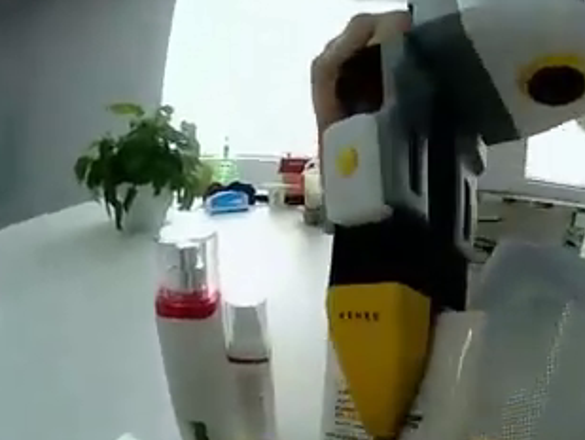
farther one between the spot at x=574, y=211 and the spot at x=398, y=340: spot at x=574, y=211
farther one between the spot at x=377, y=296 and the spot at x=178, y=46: spot at x=178, y=46
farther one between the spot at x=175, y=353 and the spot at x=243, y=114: spot at x=243, y=114
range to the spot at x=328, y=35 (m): 2.36
